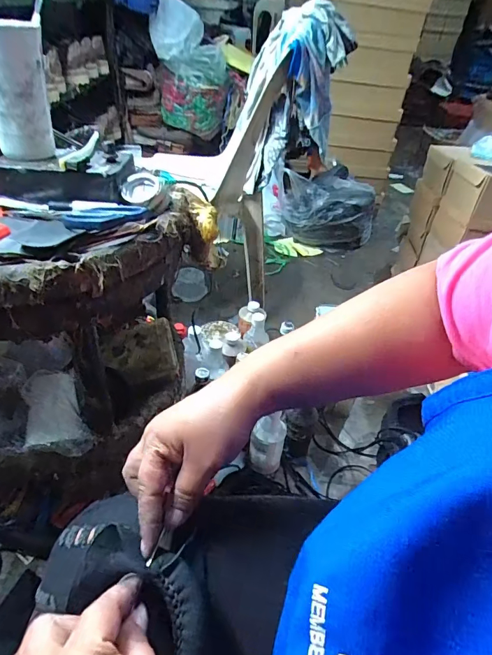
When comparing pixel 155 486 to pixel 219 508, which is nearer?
pixel 155 486

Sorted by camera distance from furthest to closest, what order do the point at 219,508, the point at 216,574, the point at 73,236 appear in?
the point at 73,236 → the point at 219,508 → the point at 216,574

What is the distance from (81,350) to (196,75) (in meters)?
1.50

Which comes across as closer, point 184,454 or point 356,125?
point 184,454

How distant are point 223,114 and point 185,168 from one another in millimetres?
671

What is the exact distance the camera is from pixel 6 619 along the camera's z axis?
580 mm

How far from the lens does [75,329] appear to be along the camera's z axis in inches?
16.30

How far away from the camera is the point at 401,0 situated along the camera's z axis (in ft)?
4.71

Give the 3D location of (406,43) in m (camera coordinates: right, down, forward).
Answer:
(0.658, -1.165, 1.639)

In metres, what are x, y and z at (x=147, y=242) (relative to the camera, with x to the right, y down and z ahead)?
(-0.109, -0.094, 0.442)

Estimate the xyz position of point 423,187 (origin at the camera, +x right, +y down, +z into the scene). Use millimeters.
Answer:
(525, -415, 1184)

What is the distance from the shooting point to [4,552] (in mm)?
689

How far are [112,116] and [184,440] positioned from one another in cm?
157.3

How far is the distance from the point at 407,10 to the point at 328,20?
107.9cm

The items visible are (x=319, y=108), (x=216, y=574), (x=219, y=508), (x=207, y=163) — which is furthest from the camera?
(x=207, y=163)

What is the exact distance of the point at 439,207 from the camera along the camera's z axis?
1132mm

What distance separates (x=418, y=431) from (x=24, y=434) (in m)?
0.67

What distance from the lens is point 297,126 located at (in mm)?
898

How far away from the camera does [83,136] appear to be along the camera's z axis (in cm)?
121.0

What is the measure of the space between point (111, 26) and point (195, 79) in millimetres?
329

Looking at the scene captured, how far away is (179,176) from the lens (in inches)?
45.40

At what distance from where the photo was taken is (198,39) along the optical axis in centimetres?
155.0

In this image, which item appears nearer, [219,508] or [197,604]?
[197,604]
